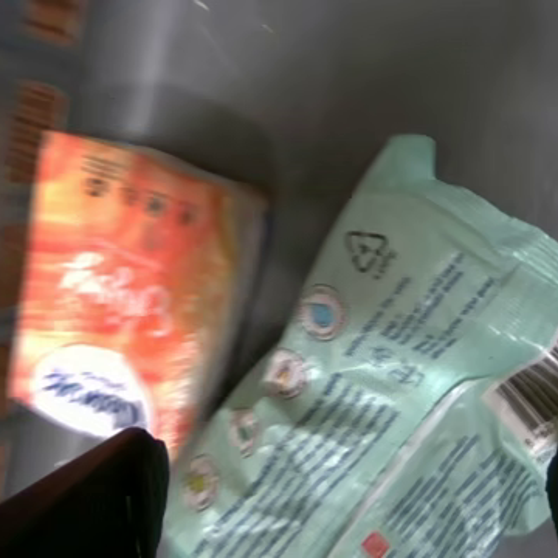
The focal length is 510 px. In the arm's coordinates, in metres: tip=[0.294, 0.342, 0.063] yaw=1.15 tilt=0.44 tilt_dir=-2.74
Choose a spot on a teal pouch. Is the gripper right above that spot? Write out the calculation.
Teal pouch: pixel (453, 358)
Going straight down, the gripper lands at: (377, 418)
Offset right in the picture ≈ 0.016 m
Offset up in the picture ≈ 0.015 m
Picture right, in the arm's axes = (cos(yaw), sin(yaw)) = (cos(1.15), sin(1.15)) = (0.408, 0.913)
Picture up, in the arm's axes = (-sin(yaw), cos(yaw)) = (-0.913, 0.408)
Move = offset right × picture right + offset up × picture up = 0.016 × (0.408, 0.913) + 0.015 × (-0.913, 0.408) = (-0.007, 0.021) m
Target = tip + move = (0.294, 0.342) + (-0.007, 0.021) = (0.287, 0.363) m
Length of the move = √((-0.007)² + 0.021²) = 0.022 m
Lined up (within 0.02 m)? 0.022 ≥ 0.02, so no
